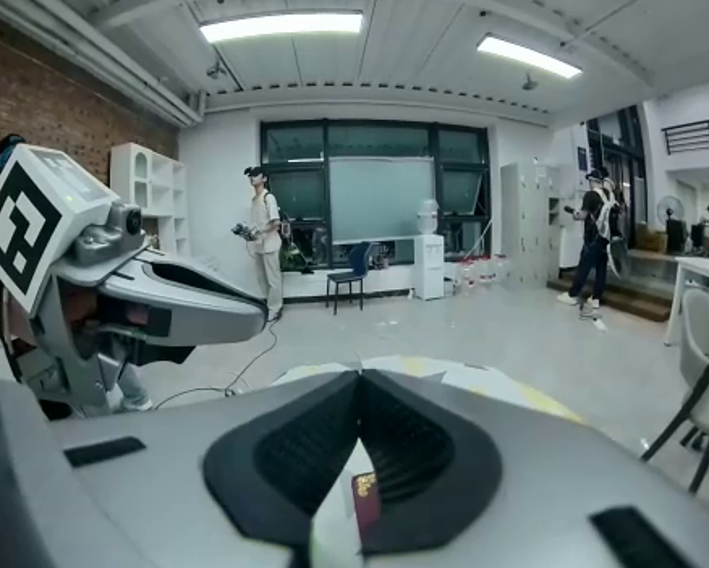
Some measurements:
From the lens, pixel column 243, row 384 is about 1590 mm away.
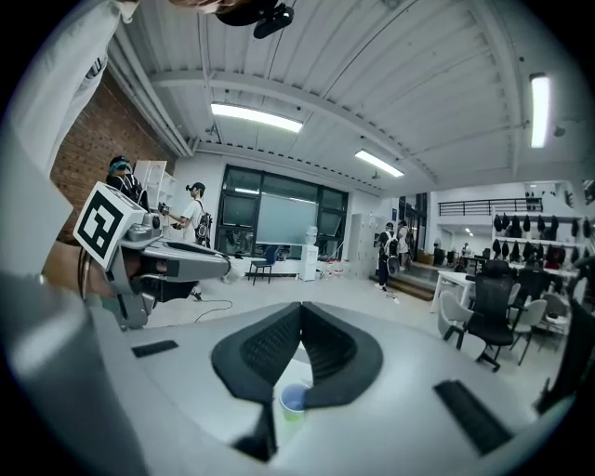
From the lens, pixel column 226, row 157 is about 2716 mm away.
